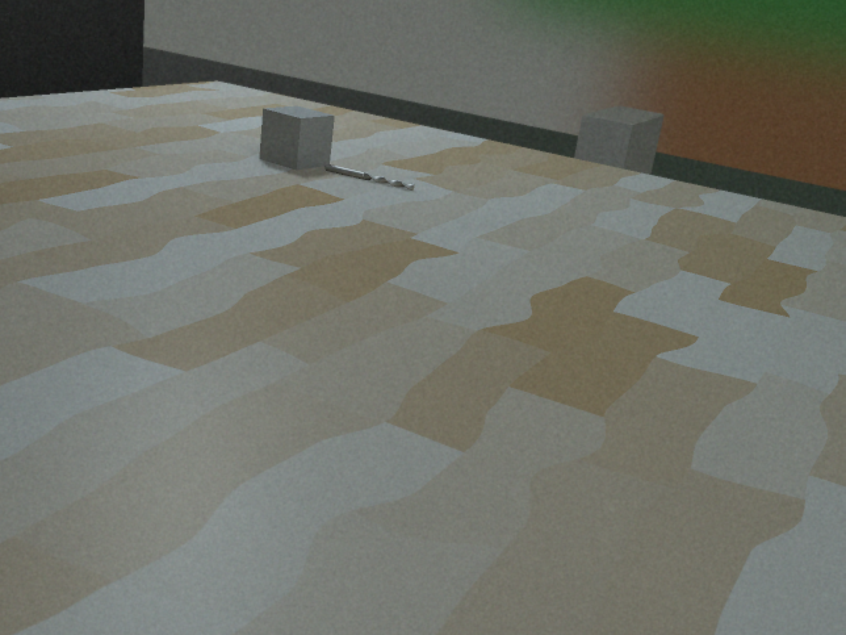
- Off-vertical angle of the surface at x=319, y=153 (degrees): 0
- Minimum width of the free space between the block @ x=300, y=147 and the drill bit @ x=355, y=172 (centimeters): 1.2
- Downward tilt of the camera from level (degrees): 20
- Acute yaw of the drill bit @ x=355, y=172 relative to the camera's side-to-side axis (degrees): 24
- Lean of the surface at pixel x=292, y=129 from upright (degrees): 0
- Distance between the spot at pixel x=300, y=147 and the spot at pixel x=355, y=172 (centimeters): 4.8
